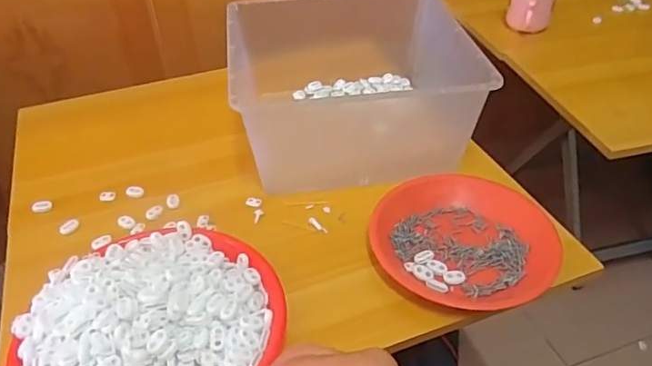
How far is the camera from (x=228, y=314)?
0.48 meters

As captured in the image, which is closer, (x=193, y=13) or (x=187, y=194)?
(x=187, y=194)

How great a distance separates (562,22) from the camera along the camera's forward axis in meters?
1.12

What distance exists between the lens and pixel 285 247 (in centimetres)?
58.7

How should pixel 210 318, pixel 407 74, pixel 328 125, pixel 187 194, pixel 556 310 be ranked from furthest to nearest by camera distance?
pixel 556 310 → pixel 407 74 → pixel 328 125 → pixel 187 194 → pixel 210 318

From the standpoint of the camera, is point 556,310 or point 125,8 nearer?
point 125,8

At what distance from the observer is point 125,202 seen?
0.65 metres

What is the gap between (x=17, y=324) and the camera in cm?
46.7

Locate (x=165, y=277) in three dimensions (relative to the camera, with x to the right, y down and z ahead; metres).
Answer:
(-0.152, 0.090, 0.498)

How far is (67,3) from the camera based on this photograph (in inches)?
35.83

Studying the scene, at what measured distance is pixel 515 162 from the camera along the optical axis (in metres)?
1.21

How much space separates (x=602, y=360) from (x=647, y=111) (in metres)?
0.74

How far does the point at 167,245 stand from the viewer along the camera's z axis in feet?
1.79

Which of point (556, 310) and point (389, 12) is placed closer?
point (389, 12)

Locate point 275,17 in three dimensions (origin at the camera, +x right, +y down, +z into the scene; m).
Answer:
(-0.075, -0.245, 0.789)

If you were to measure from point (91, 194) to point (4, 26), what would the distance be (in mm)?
452

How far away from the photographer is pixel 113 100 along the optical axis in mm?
811

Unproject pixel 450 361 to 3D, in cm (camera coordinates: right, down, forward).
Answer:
(21.7, 31.4, 92.1)

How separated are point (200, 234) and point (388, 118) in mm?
313

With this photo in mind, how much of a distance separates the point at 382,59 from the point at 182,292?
0.51 meters

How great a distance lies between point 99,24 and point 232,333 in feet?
2.33

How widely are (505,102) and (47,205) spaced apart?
3.047 ft

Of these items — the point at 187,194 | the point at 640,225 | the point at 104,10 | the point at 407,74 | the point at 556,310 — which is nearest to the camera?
the point at 187,194
